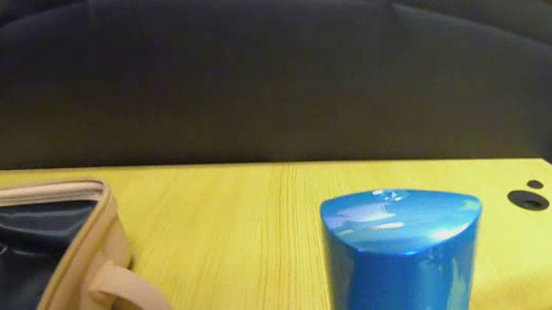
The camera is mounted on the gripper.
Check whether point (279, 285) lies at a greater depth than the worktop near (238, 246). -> No
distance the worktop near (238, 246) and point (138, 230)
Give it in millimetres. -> Just about 118 millimetres.
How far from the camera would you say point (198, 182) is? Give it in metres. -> 0.413 metres or so.
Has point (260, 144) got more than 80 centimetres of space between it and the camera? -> No
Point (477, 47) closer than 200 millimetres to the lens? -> No
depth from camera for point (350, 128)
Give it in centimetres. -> 40.1 centimetres from the camera.
